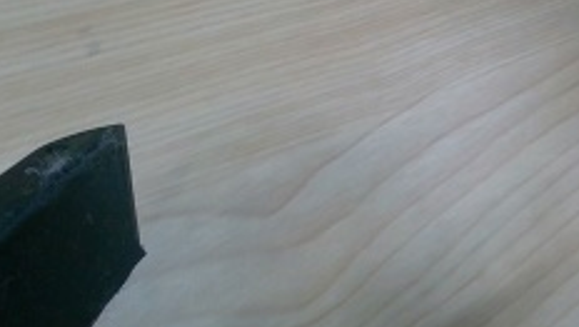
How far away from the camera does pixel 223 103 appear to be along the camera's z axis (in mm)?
159

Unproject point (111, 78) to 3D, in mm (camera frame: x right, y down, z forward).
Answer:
(-51, -25, 162)

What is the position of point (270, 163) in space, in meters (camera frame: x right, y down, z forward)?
(-0.005, 0.000, 0.149)

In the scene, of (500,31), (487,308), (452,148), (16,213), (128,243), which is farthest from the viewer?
(500,31)

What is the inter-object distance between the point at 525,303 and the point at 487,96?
0.064 m

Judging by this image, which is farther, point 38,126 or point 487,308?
point 38,126

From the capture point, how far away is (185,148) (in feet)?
0.495

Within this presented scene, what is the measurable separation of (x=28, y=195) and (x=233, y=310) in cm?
7.0

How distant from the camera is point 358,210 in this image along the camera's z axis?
0.468 feet

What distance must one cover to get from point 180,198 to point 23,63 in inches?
2.57

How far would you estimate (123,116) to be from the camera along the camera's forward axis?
0.156m

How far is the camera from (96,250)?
3.22 inches

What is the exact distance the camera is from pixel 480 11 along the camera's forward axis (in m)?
0.181

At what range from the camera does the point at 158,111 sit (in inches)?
6.18

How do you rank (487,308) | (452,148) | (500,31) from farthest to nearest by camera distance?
(500,31)
(452,148)
(487,308)

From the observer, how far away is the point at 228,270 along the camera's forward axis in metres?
0.135

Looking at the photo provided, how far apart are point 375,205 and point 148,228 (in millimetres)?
58

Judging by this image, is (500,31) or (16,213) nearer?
(16,213)

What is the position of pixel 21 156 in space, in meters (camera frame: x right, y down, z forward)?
(-0.069, -0.002, 0.149)

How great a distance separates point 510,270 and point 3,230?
0.115 metres

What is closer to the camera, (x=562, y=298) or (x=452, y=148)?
(x=562, y=298)

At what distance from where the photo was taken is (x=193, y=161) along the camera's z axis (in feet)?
0.489

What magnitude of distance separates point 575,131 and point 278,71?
0.093 meters
